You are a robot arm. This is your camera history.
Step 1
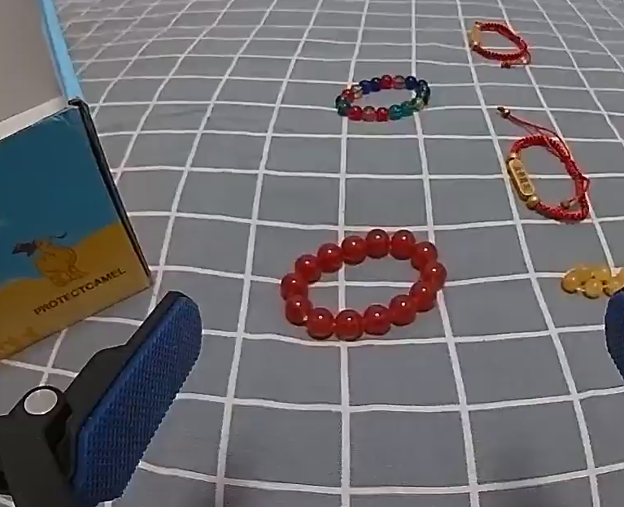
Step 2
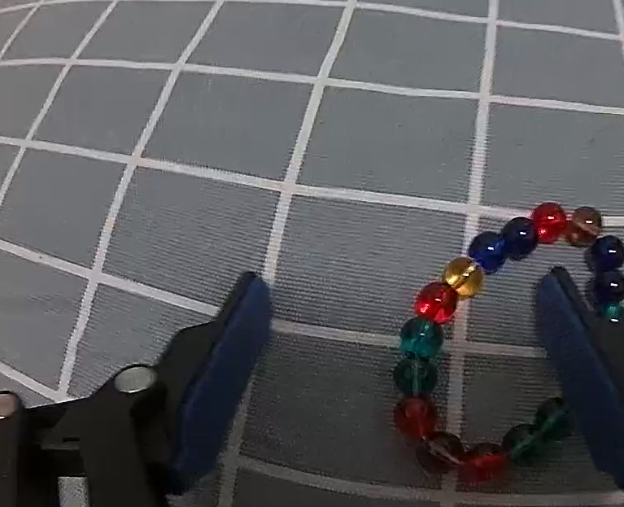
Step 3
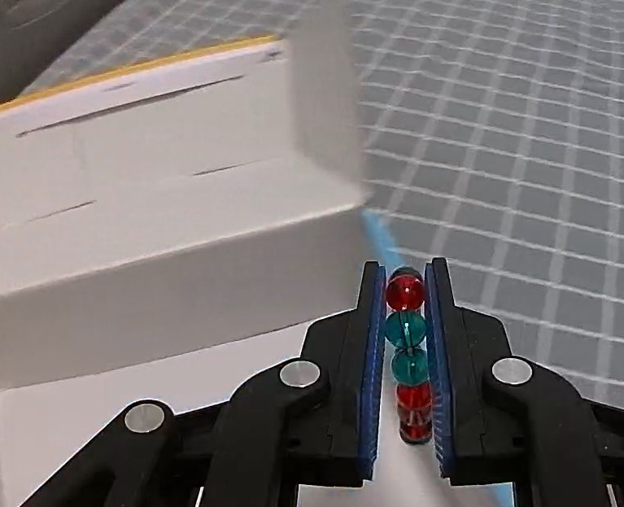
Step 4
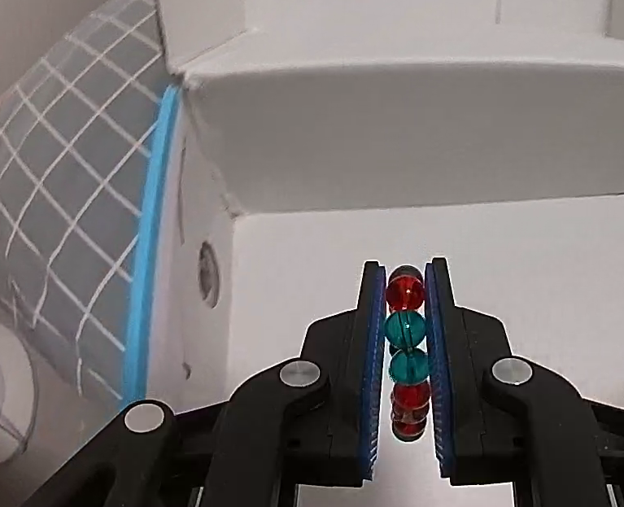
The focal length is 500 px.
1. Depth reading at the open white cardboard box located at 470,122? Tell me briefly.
That's 231 mm.
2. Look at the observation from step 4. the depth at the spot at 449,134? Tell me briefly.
239 mm from the camera.
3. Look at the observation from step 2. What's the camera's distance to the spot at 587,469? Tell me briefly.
About 94 mm from the camera.
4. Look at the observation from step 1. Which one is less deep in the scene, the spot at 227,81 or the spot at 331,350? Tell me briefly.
Looks like the spot at 331,350.
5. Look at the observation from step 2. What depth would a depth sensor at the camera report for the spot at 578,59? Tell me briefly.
The camera is 137 mm from the spot at 578,59.
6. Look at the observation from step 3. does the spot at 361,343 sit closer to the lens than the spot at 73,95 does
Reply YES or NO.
YES
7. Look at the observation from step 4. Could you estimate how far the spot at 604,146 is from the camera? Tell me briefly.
Estimated at 245 mm.
